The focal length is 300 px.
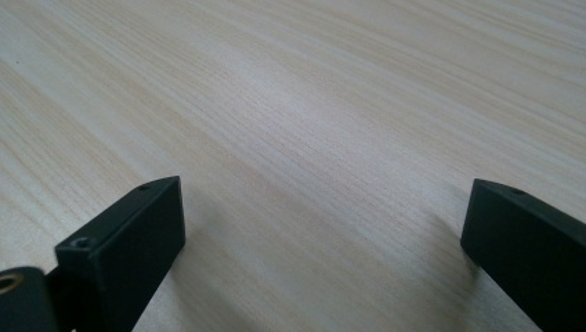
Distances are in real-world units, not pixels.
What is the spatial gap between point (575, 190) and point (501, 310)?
5.4 cm

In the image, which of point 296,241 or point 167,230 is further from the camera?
point 296,241

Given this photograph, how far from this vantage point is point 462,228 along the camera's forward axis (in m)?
0.101

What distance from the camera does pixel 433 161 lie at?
0.369 feet

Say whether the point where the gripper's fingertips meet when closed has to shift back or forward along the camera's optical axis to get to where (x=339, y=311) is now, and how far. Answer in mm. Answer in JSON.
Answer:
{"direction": "back", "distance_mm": 22}

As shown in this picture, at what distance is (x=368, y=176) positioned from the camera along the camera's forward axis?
0.360 ft

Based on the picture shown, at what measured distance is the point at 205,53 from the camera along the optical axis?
0.455 feet

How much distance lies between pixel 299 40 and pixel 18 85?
0.411 feet

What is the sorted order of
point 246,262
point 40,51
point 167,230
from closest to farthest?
point 167,230 → point 246,262 → point 40,51

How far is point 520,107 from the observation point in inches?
4.87

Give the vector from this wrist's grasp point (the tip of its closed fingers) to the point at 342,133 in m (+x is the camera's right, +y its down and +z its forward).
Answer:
(0.011, -0.019, 0.006)

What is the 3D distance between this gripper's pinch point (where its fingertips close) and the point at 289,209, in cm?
1.5

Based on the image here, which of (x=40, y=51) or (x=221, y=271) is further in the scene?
(x=40, y=51)

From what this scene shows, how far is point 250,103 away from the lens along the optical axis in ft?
0.411

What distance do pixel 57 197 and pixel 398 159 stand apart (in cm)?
12.5

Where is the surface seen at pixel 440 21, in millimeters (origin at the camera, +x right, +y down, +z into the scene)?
(73, -72, 148)

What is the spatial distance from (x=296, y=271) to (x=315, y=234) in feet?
0.044

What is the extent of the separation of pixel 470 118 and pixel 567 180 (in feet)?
0.128

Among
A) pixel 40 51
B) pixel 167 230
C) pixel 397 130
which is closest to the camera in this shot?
pixel 167 230

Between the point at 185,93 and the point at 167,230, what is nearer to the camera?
the point at 167,230

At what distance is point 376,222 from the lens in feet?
0.335

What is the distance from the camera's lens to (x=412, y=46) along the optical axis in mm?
140

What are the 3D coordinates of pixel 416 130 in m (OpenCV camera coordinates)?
(0.049, -0.014, 0.119)

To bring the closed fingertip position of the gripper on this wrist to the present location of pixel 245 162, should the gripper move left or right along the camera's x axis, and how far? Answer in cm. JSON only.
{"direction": "left", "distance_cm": 2.7}

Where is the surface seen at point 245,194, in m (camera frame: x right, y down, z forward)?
(-0.017, 0.010, 0.107)

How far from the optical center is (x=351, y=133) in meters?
0.118

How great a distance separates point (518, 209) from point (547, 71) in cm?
10.5
